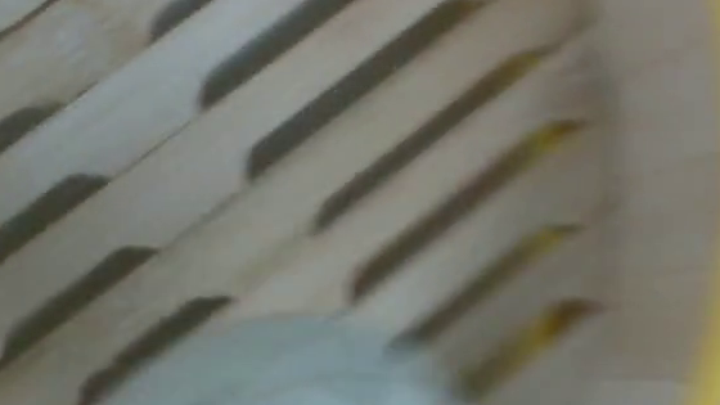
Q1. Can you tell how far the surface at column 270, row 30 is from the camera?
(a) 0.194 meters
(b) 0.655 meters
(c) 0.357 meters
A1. a

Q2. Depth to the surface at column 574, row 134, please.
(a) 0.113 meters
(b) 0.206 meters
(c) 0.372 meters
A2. b

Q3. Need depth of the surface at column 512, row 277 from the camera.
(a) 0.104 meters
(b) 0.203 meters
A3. b

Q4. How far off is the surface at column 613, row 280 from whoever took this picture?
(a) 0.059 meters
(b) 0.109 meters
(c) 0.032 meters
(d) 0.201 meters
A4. d

